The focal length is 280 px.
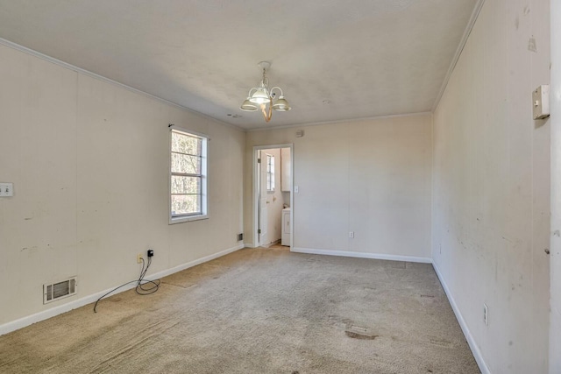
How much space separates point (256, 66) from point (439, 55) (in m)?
1.71

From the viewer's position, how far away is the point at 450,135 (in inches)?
115

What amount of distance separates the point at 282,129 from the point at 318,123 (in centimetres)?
72

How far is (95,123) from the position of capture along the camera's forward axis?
3064 mm

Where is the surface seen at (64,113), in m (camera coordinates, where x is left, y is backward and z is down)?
(2.12, -2.79, -0.72)

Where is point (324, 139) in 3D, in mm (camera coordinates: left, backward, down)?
(-808, -5199, -864)

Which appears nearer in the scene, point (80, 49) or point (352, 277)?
point (80, 49)

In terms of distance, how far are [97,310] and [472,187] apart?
3.51 m

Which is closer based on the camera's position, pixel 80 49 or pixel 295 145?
pixel 80 49

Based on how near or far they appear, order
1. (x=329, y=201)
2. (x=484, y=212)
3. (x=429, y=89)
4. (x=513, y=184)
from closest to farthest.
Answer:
(x=513, y=184) < (x=484, y=212) < (x=429, y=89) < (x=329, y=201)

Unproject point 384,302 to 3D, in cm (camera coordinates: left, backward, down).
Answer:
(-109, -300, 122)

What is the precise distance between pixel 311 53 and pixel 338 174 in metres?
2.82

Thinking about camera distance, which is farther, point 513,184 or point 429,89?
point 429,89

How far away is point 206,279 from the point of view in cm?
375

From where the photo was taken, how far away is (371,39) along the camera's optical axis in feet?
7.67

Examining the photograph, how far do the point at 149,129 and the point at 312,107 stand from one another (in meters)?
2.30

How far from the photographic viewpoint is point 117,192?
10.8ft

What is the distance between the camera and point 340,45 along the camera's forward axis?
244cm

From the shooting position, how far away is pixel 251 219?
5.77 m

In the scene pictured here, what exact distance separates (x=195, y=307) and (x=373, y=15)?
3.00m

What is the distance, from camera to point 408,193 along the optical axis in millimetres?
4695

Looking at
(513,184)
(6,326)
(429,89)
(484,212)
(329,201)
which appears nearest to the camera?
(513,184)

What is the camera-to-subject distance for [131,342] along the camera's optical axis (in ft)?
7.34
